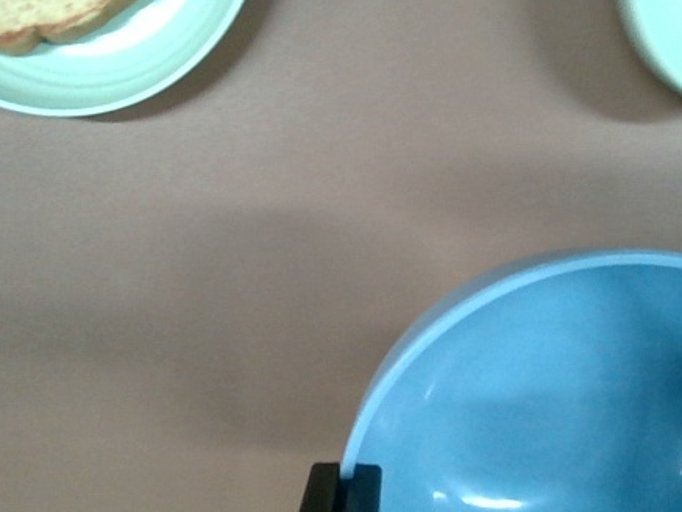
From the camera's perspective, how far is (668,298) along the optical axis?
16.3cm

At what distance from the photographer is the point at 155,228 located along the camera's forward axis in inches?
12.98

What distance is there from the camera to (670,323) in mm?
168

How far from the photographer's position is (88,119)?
0.322 m

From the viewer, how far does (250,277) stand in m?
0.331

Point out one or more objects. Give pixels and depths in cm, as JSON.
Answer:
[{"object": "blue bowl", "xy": [610, 444], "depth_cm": 18.8}]

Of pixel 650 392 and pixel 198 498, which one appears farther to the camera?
pixel 198 498

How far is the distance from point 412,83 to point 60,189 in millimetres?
192

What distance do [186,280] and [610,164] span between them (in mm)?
233

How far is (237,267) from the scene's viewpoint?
33.1 centimetres

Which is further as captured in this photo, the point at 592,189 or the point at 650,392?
the point at 592,189

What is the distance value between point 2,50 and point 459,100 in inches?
8.70

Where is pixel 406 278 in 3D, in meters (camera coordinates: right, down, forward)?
(0.036, 0.012, 0.326)

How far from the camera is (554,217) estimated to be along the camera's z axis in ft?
1.030

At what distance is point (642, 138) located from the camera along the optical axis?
0.995 feet

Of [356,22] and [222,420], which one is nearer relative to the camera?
[356,22]

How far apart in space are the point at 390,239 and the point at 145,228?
0.130 meters

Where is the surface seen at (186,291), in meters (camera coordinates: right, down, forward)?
(-0.084, 0.020, 0.335)
